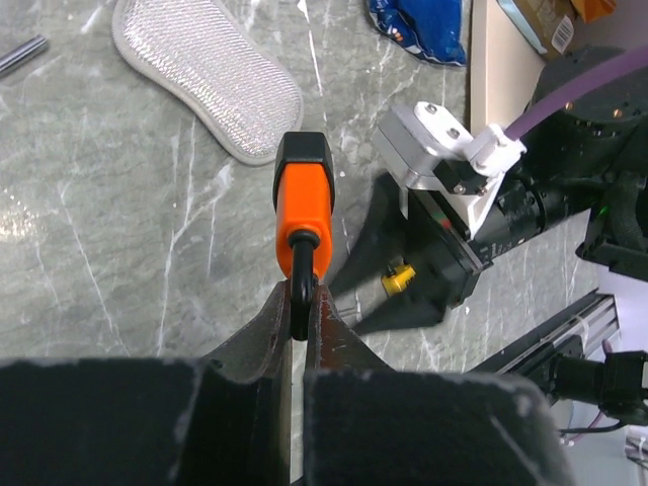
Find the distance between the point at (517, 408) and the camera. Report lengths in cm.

3 cm.

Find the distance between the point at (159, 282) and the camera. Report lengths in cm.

28 cm.

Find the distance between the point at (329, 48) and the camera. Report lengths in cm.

39 cm.

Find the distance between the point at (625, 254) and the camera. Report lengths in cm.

24 cm.

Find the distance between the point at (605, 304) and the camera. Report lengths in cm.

76 cm.

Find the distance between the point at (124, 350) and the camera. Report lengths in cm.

26 cm.

